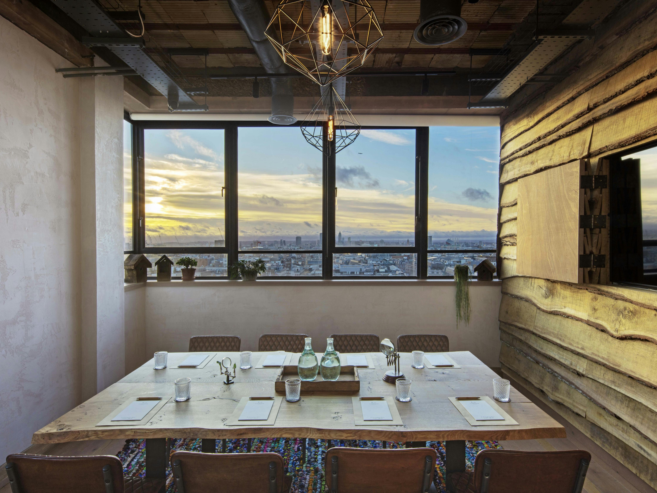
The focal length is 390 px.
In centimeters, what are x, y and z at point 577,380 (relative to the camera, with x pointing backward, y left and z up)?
(-319, -205, -111)

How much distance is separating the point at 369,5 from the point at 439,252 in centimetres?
396

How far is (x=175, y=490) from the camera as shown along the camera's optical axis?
8.83 feet

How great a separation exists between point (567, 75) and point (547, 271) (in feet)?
5.66

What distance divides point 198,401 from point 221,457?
65cm

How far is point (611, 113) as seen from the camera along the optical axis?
281cm

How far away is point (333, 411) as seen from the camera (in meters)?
2.05

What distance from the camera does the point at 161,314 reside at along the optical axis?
191 inches

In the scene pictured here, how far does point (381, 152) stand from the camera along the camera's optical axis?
200 inches

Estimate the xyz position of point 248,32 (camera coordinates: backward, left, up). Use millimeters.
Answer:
(-3145, 637, 1713)

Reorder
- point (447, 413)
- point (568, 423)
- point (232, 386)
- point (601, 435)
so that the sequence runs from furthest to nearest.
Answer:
point (568, 423)
point (601, 435)
point (232, 386)
point (447, 413)

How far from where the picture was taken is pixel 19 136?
116 inches

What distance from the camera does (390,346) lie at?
105 inches

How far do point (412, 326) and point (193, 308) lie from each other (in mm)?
2724

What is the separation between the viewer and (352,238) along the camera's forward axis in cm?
512

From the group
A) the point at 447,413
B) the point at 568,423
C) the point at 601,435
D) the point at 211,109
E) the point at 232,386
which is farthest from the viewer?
the point at 211,109

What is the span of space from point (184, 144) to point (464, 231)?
12.5ft

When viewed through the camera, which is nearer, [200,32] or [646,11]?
[646,11]

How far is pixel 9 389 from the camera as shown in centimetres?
286

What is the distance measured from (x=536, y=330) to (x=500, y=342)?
3.33ft

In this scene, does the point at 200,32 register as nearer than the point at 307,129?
Yes

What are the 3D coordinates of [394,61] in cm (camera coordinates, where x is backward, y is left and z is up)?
(-429, -73, 204)

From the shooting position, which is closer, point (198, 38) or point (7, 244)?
point (7, 244)
